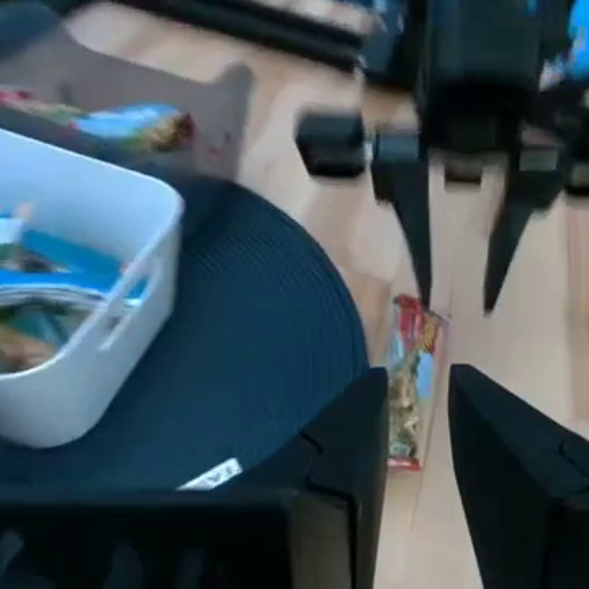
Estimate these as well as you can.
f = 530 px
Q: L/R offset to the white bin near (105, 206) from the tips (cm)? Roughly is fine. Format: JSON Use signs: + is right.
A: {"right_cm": -17}
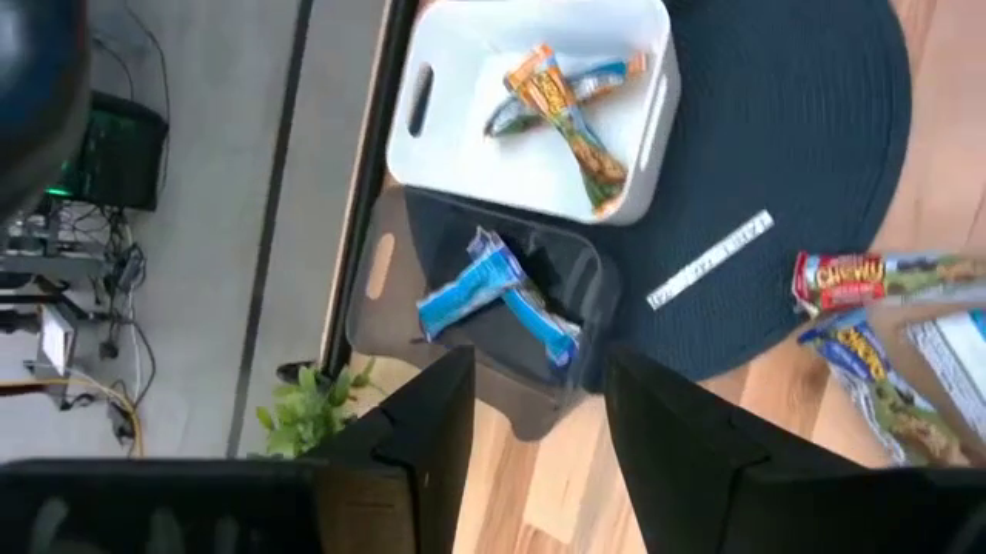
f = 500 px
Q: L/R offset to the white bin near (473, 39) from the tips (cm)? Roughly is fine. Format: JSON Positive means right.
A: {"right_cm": -3}
